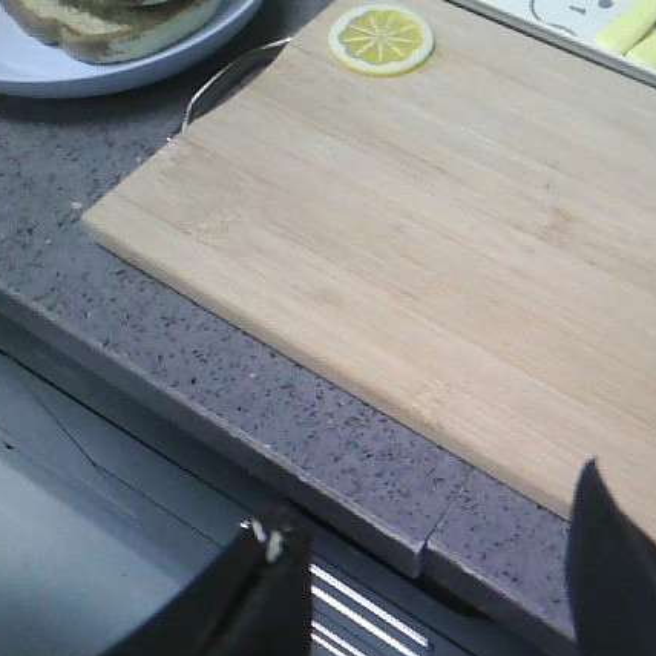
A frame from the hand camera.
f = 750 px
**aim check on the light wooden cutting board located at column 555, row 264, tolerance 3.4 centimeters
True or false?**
False

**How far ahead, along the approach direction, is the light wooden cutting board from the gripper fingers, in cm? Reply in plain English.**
The light wooden cutting board: 24.0 centimeters.

